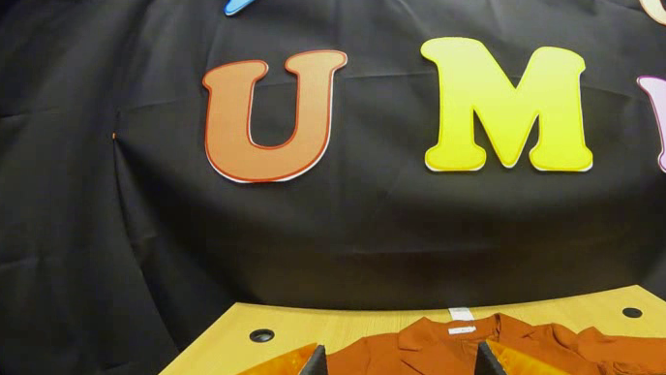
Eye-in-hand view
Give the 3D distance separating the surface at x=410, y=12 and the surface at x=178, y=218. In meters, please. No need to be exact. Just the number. 0.73
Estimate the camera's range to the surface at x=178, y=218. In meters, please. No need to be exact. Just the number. 0.68
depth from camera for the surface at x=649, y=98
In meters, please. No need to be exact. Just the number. 0.41
